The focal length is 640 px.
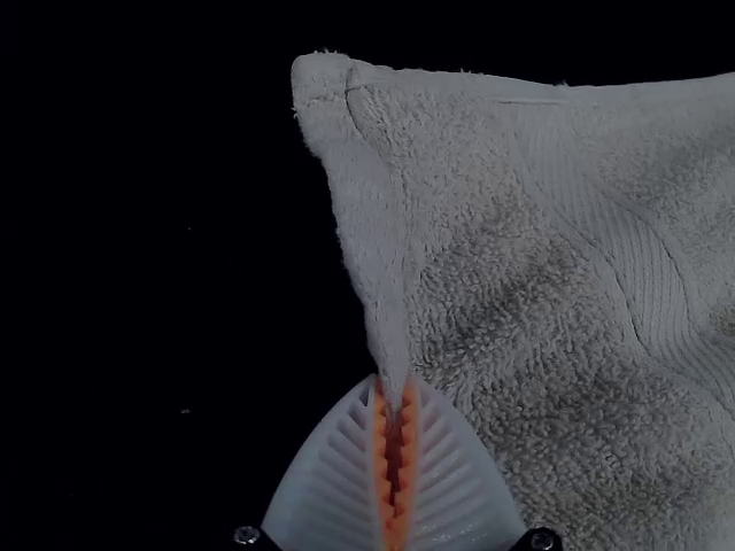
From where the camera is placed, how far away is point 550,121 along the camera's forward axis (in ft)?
0.578

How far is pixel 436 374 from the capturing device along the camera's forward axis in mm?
140

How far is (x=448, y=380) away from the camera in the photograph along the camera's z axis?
0.140 metres
